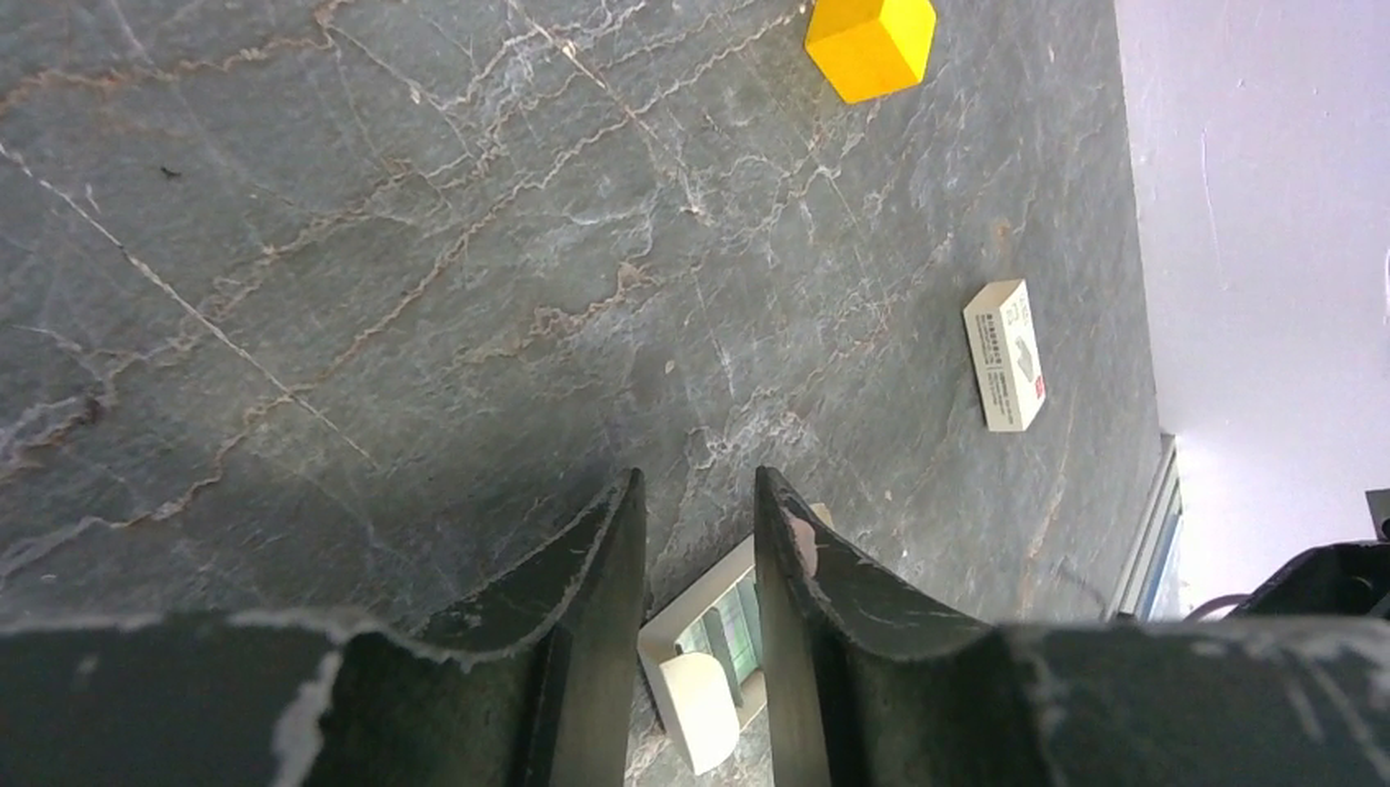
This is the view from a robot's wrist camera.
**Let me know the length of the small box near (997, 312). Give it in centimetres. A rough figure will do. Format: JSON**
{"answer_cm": 6}

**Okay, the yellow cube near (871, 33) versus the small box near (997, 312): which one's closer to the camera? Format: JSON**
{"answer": "yellow cube"}

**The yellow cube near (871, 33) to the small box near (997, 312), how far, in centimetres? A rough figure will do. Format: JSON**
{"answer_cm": 12}

